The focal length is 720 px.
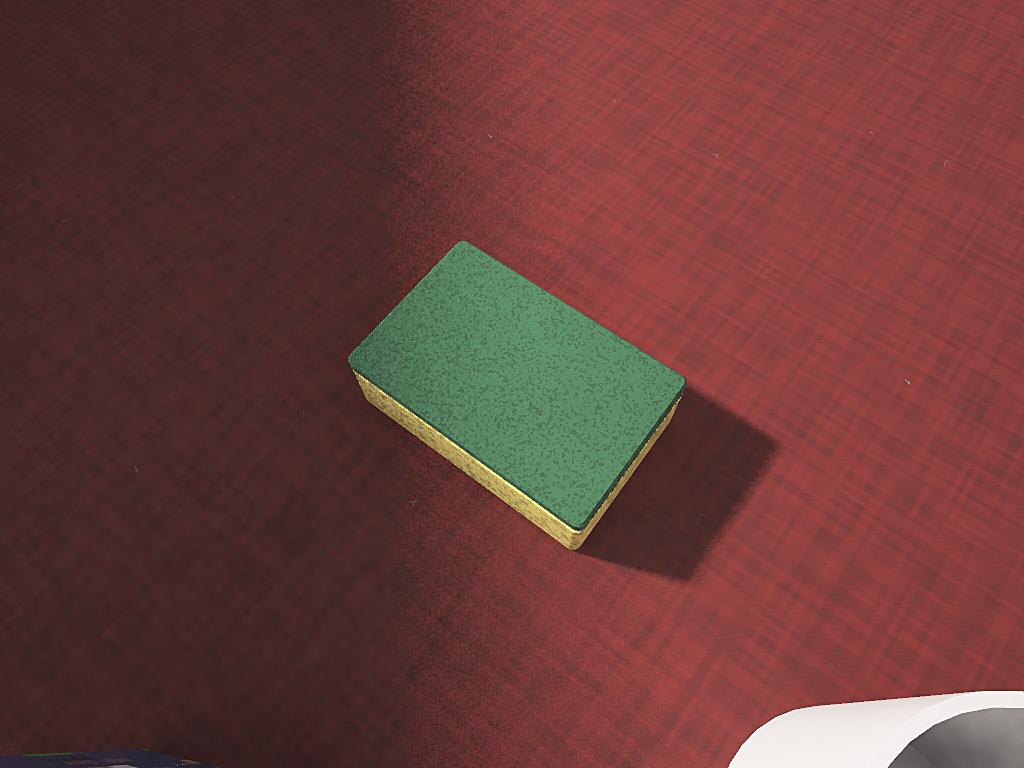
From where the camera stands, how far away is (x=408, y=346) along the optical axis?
24.5cm

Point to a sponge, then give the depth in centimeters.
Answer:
(518, 390), 23.7 centimeters

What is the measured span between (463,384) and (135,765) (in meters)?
0.139

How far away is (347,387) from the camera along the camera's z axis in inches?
10.80

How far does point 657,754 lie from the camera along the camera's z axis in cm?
21.8

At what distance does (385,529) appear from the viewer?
25.0cm

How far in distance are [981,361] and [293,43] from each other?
1.121 feet

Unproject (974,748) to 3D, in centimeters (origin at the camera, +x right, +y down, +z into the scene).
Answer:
(11.9, 9.4, 18.5)

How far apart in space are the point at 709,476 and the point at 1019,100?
0.808 ft

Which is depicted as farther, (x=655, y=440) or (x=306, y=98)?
(x=306, y=98)

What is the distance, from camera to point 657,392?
23.6 centimetres

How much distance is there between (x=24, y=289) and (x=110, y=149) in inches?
3.07

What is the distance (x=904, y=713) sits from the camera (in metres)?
0.144

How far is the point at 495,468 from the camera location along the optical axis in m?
0.226

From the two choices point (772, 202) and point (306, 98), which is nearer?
point (772, 202)

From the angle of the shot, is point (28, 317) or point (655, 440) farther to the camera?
point (28, 317)

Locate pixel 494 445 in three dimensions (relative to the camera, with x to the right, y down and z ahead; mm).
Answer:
(-6, 20, 228)

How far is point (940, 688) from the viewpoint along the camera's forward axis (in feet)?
0.739
